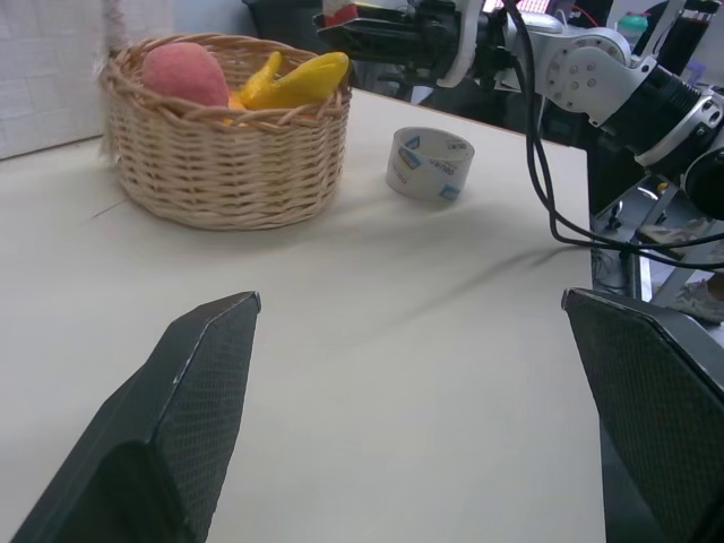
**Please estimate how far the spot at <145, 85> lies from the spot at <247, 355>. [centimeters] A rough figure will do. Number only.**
29

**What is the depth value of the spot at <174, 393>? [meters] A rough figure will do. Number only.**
0.06

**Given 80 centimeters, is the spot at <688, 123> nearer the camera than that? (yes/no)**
Yes.

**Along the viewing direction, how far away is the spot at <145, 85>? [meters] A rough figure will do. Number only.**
0.31

